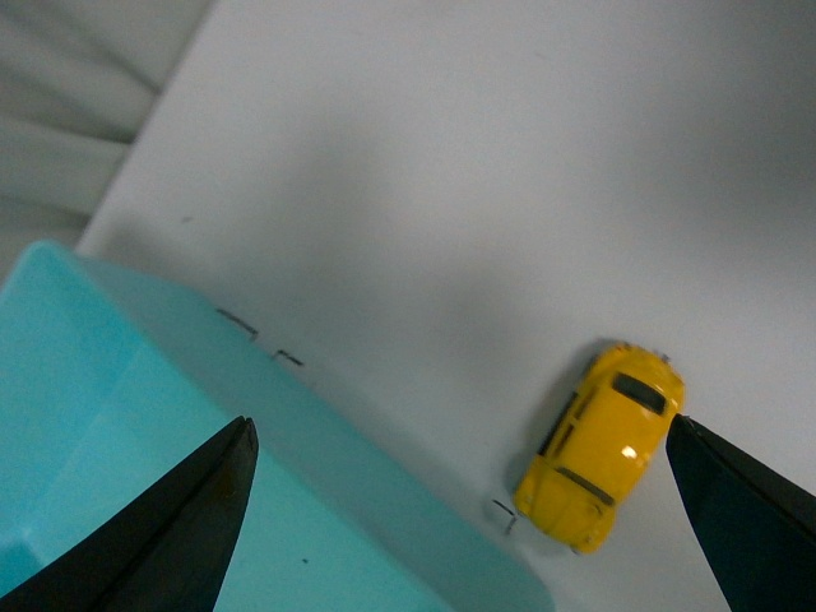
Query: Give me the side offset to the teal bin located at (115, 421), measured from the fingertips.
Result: left: 21.6 centimetres
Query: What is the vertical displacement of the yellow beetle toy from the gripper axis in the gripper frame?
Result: down: 9.3 centimetres
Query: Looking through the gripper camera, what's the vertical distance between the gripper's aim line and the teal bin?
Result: down: 17.6 centimetres
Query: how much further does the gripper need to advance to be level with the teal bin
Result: 19.5 centimetres
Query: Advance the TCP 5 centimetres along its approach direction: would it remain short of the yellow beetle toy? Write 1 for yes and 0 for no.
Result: 1
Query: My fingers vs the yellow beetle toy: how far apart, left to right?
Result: right: 7.8 centimetres
